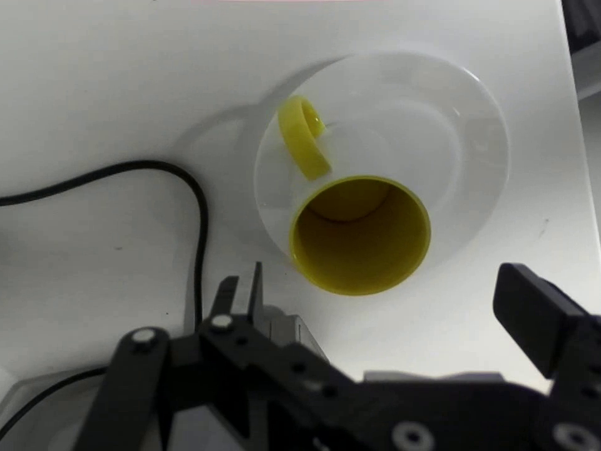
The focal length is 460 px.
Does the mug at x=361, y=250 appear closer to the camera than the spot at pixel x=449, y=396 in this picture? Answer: Nope
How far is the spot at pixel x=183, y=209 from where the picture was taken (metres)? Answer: 0.357 m
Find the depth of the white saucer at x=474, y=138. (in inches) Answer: 12.8 in
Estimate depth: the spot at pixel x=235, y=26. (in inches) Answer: 11.4 in
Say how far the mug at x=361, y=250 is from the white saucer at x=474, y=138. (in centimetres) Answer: 11.4 cm
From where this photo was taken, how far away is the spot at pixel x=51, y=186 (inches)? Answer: 13.6 in
